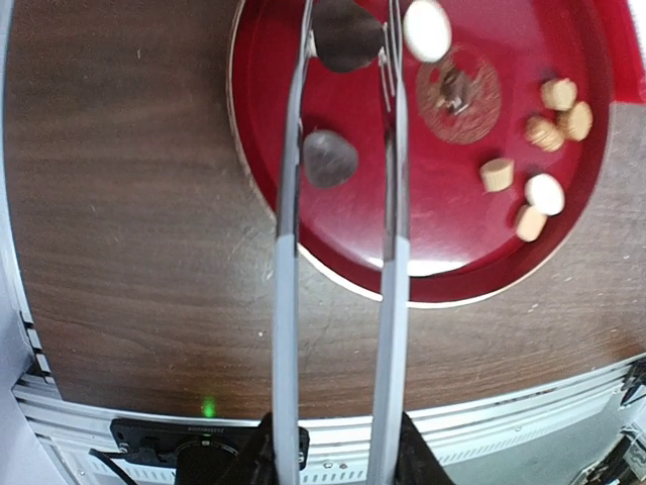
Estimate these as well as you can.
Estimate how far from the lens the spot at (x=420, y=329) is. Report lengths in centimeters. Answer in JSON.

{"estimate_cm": 28.0}

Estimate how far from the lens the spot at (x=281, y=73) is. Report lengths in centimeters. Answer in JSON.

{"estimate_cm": 18.1}

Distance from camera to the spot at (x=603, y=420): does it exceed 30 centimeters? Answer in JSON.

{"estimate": true}

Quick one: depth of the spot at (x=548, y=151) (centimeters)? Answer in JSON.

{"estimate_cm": 22.4}

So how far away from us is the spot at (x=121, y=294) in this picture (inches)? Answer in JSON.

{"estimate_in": 8.5}

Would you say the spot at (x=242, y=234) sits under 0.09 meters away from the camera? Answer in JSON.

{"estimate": false}

